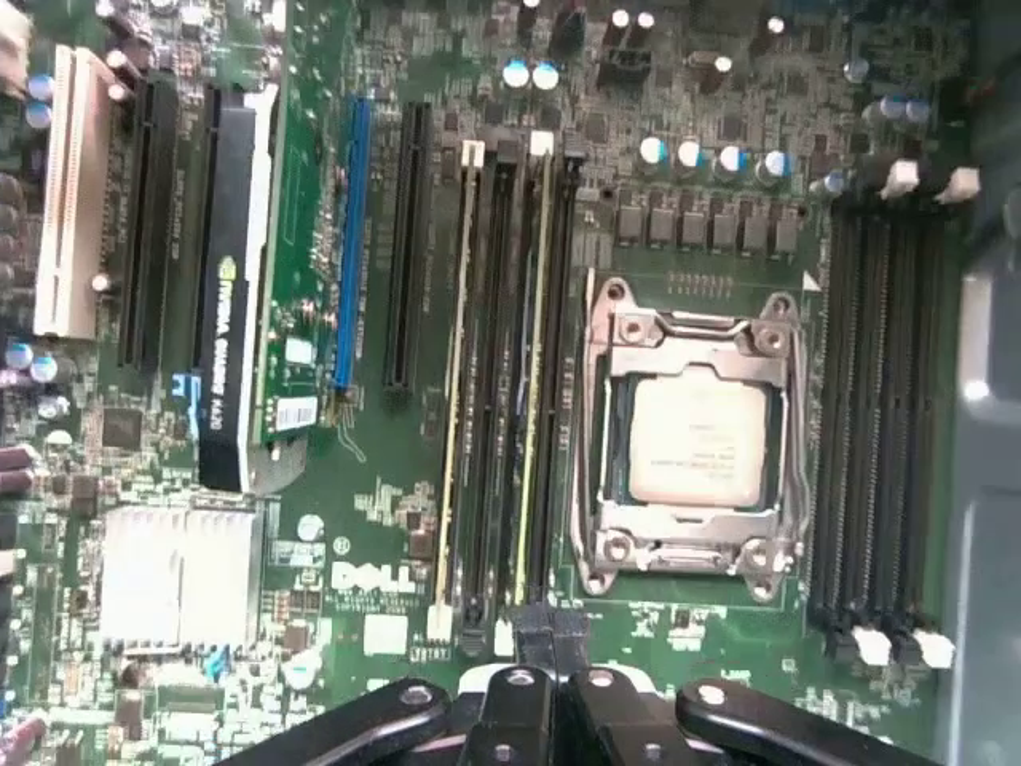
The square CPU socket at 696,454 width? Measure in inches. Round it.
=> 2
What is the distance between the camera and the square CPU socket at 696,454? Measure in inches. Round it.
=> 8
